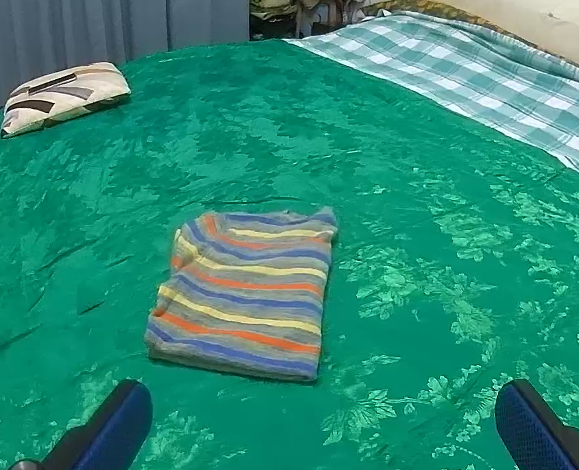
| real distance the bedspread near [448, 274] to the shirt near [246, 294] (cm) | 26.1 |
| the spot at [286, 42] to the spot at [455, 385] dist (cm) | 161.0 |
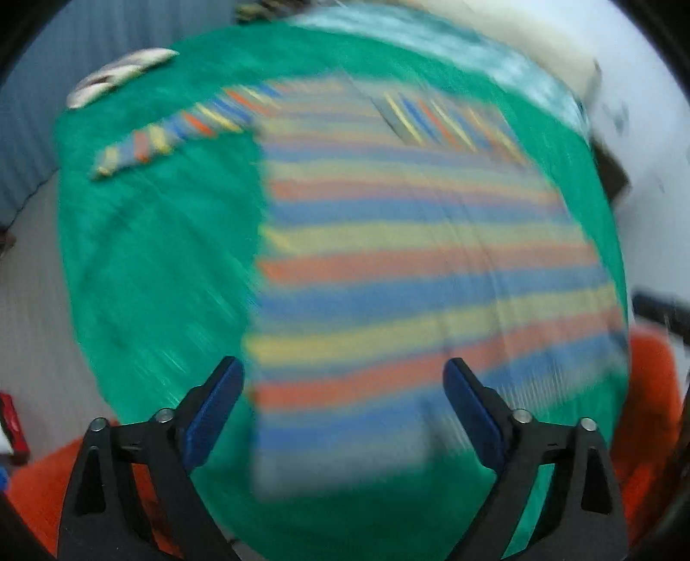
| real distance the green cloth near [164, 259] to the spot at [141, 183] (cm) | 12.8 |
| the spot at [382, 298] to the spot at [180, 90] dist (cm) | 55.0 |
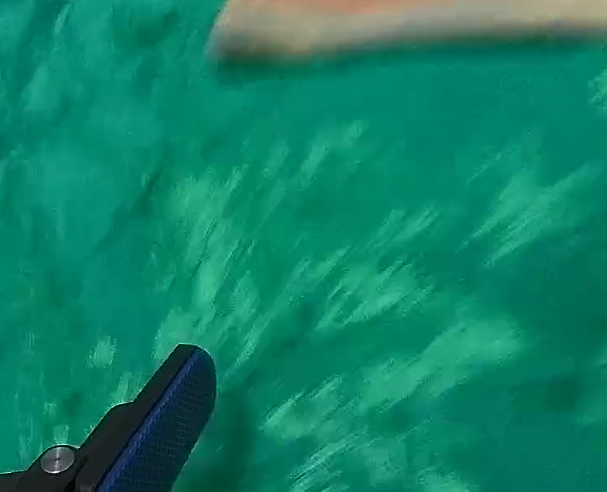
| real distance the spot at [253, 129] to the spot at [570, 441] (cm) | 13.0 |
| the green blanket near [429, 237] to the spot at [285, 217] dist (cm) | 4.1 |
